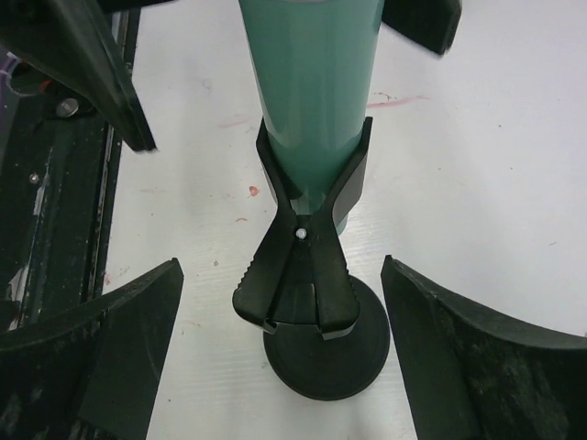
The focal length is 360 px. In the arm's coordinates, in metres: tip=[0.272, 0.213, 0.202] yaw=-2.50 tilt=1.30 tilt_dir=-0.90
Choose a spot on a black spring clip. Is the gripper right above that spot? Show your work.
Black spring clip: at (303, 230)
Where the gripper would land: (281, 269)
Error right in the picture ≈ 0.011 m
Error up in the picture ≈ 0.005 m
Picture right, in the arm's axes = (cos(yaw), sin(yaw)) = (cos(-2.50), sin(-2.50)) = (-0.801, -0.598)
Picture up, in the arm's axes = (-sin(yaw), cos(yaw)) = (0.598, -0.801)
Move = error right * picture right + error up * picture up = 0.011 * (-0.801, -0.598) + 0.005 * (0.598, -0.801) = (-0.006, -0.011) m
Target = tip + move = (0.272, 0.213) + (-0.006, -0.011) = (0.266, 0.202) m
Distance to move = sqrt((-0.006)^2 + (-0.011)^2) = 0.013 m
Lined up (within 0.02 m)? 0.013 < 0.02, so yes
